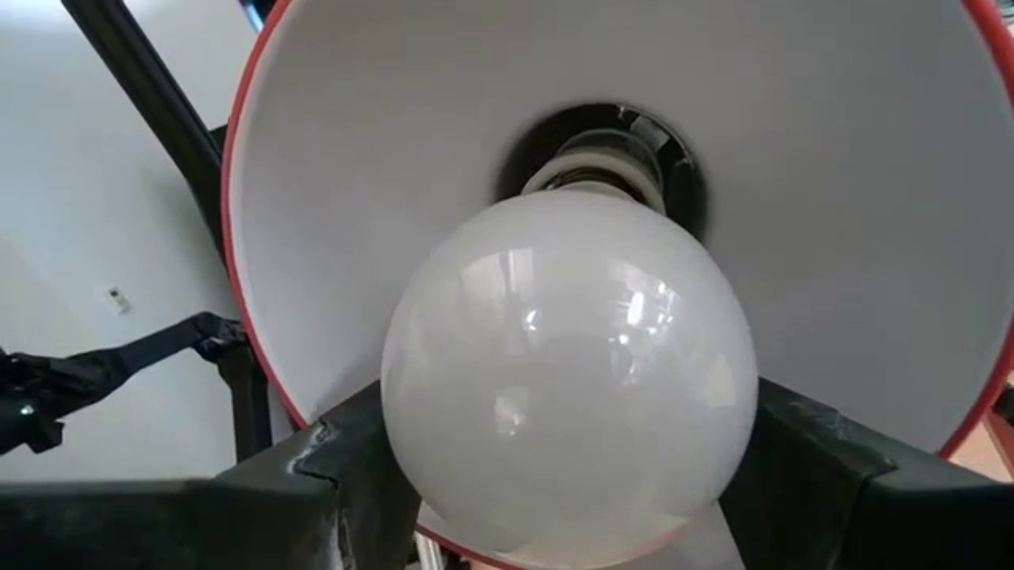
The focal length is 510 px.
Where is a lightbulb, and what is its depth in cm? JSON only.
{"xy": [572, 372], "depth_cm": 6.7}
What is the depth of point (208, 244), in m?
2.860
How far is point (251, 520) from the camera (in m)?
0.043
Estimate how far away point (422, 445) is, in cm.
7.0
